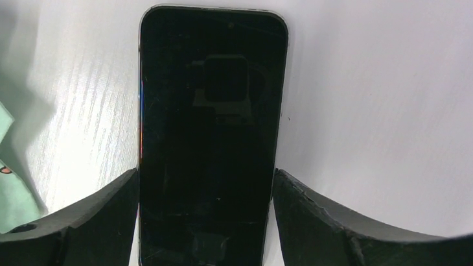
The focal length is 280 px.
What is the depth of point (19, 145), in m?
0.149
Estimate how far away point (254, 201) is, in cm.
15.1
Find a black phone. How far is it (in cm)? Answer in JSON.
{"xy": [214, 51], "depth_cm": 13.3}
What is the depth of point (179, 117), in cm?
14.0
